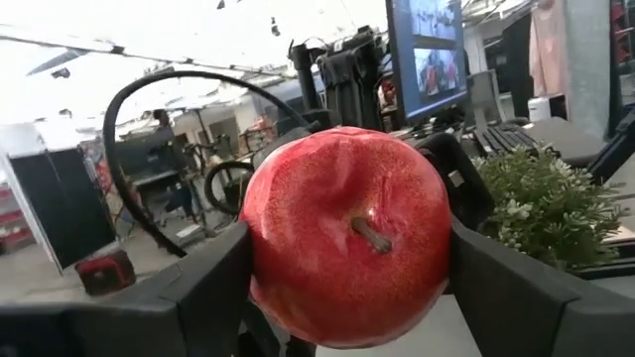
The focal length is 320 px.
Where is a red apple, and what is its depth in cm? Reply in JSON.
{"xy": [344, 213], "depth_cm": 9.5}
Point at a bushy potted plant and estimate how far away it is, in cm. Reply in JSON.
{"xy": [552, 221], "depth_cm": 31.2}
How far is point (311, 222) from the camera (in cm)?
9.3
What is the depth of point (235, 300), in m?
0.088
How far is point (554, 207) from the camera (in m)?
0.310
